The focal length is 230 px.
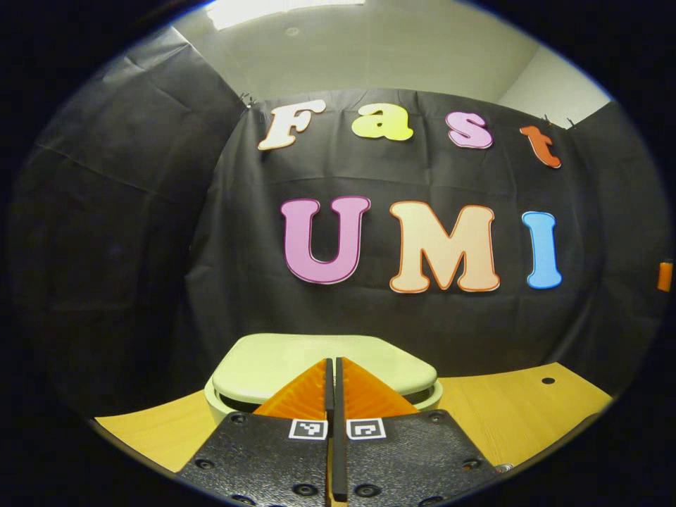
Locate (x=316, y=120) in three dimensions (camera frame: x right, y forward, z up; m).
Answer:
(-0.085, 0.751, 0.605)

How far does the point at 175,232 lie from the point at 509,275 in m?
1.06

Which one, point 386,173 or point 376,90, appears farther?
point 376,90

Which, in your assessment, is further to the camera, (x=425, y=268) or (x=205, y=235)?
(x=205, y=235)

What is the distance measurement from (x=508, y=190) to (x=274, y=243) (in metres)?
0.81

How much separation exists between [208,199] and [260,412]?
86.5 centimetres

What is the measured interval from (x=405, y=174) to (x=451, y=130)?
328mm

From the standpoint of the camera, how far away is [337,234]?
0.66 meters

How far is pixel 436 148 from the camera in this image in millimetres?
649

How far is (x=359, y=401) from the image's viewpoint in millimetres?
92

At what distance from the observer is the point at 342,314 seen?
0.65 meters

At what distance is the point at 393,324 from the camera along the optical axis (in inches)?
23.98

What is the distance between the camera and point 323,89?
0.82 meters

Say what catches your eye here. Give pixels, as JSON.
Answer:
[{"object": "bin lid", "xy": [282, 362]}]

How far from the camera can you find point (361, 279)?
2.087 ft

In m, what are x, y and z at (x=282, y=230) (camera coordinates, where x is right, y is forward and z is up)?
(-0.179, 0.712, 0.085)

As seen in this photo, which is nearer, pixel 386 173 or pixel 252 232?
pixel 386 173

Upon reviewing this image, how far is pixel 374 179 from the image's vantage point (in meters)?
0.65
